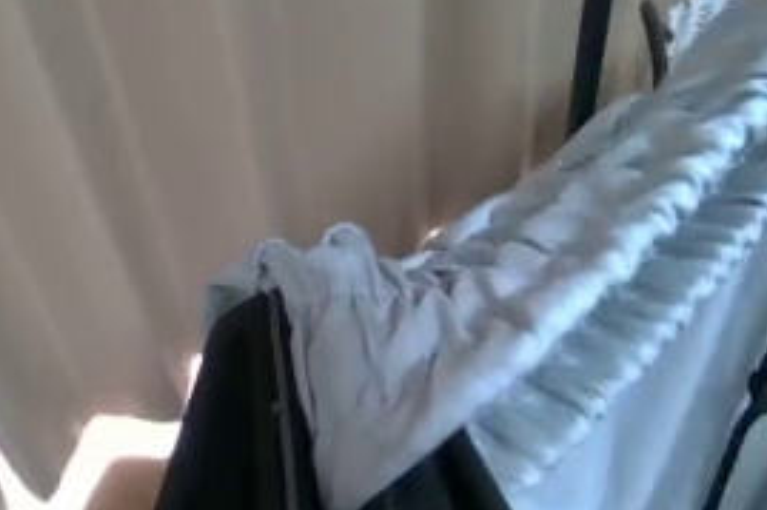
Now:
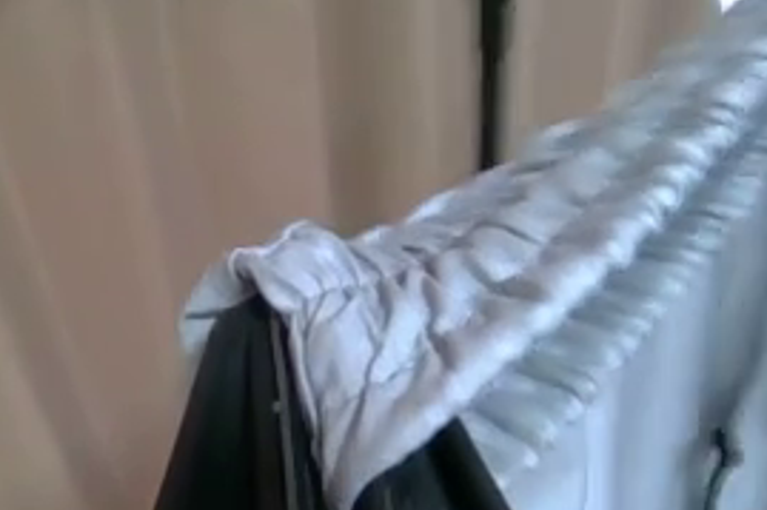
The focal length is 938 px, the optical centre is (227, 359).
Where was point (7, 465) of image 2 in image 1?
[60, 260]
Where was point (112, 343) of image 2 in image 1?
[173, 134]
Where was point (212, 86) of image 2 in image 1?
out of view
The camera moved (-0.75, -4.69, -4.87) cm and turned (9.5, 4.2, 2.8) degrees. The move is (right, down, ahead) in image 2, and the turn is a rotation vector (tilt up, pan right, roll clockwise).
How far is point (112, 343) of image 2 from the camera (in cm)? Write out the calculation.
Match in image 1: (173, 134)
Lens distortion: small
Corrected for the turn = (173, 134) rotated by (-9.5, -4.2, -2.8) degrees = (99, 297)
Shift in y = 297 - 343 = -46 px
Pixels from centre = 297 - 359 = -62 px
Depth = (focal length · move down - pixels from centre · move ahead) / shift = (938 · (-4.69) - (-62) · (-4.87)) / (-46) = (-4399.22 - 301.94) / (-46) = -4701.16 / (-46) = 102.2 cm
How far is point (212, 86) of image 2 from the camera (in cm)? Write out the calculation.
Match in image 1: out of view, so can't triangulate
Estimated depth ≈ 92.5 cm
